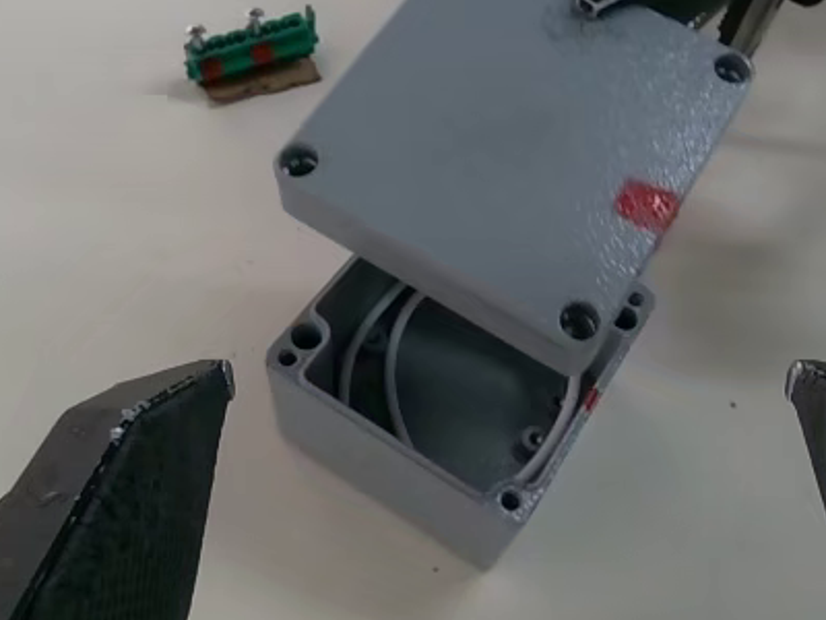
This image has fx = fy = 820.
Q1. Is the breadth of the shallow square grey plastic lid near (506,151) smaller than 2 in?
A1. No

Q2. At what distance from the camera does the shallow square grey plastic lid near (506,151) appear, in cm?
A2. 15.8 cm

